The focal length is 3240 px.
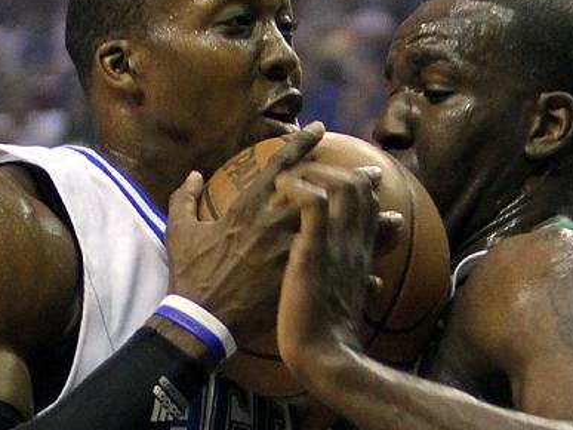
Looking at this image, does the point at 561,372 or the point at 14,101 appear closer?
the point at 561,372

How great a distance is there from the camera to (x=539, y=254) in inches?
189

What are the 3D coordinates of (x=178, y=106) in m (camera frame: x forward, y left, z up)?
(5.46, 0.18, 0.18)

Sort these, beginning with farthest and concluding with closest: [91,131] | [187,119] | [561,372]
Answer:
1. [91,131]
2. [187,119]
3. [561,372]

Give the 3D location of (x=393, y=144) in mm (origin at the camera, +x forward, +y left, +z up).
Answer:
(5665, -186, 123)

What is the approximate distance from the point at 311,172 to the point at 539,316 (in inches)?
15.0

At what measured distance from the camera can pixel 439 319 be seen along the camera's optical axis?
5058 millimetres

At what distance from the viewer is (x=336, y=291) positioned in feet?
14.5

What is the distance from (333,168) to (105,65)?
1095mm

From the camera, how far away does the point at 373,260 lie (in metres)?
4.77

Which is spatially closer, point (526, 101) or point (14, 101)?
point (526, 101)

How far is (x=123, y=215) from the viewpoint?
5.19 m

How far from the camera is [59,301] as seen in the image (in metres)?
4.82

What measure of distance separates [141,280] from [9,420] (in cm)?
60

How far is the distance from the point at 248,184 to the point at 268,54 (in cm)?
70

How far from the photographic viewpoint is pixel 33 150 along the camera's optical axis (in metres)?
5.14

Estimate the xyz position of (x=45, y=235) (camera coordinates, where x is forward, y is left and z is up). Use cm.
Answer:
(482, 36, -3)

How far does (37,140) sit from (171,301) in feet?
58.0

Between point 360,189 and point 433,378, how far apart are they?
21.3 inches

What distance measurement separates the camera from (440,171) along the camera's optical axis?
556cm

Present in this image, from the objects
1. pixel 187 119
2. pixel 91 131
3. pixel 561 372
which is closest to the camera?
pixel 561 372

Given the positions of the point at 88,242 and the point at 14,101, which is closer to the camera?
the point at 88,242

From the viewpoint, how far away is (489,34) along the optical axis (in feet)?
18.4
